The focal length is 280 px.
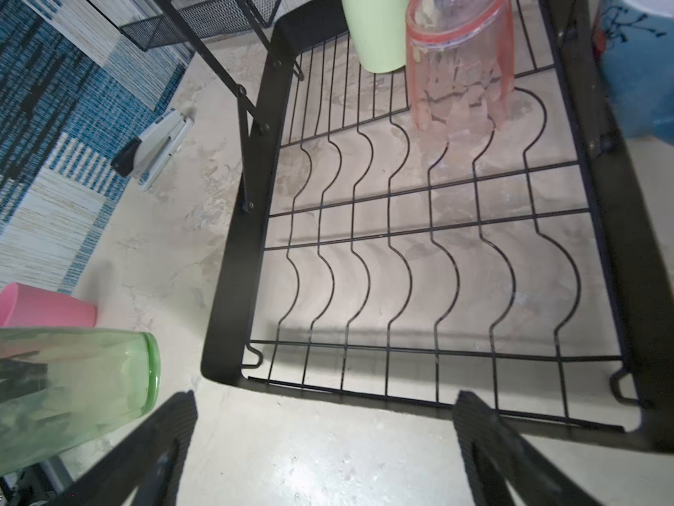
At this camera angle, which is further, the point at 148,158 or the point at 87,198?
the point at 87,198

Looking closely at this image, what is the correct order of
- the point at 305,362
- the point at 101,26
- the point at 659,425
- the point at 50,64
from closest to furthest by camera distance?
the point at 659,425 < the point at 305,362 < the point at 50,64 < the point at 101,26

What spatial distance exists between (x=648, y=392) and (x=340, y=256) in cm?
21.7

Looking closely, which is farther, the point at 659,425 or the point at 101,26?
the point at 101,26

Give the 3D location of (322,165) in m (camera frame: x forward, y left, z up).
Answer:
(0.336, 0.019, 0.097)

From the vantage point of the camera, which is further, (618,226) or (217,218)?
(217,218)

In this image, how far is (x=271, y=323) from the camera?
0.996 feet

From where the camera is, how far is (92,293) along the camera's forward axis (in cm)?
47.4

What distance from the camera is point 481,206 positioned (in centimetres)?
24.2

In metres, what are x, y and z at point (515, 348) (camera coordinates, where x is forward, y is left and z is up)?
(0.209, -0.126, -0.063)

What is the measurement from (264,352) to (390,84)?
1.028 ft

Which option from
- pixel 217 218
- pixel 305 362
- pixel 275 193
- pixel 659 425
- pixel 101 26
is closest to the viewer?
pixel 659 425

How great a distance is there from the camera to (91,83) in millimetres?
528

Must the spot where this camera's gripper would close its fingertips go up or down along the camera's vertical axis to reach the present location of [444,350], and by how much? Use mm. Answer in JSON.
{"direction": "down", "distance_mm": 21}

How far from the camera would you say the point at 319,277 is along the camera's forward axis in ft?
0.955

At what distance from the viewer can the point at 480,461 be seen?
0.282 feet

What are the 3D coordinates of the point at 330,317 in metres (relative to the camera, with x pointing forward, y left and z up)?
(0.273, 0.007, -0.058)

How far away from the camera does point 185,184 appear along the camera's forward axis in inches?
18.23

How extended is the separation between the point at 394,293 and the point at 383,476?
0.132 meters

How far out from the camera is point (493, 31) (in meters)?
0.191

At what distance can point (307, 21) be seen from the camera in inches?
13.98

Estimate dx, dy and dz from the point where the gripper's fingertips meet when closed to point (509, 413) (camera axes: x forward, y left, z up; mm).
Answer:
(103, -120, -51)

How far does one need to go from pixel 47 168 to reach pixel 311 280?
0.578 metres

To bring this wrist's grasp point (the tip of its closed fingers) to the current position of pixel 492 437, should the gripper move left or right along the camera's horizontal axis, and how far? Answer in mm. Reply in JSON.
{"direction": "right", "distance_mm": 46}

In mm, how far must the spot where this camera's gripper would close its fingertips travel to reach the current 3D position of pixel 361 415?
168

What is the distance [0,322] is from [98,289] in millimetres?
117

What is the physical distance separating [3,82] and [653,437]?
2.772ft
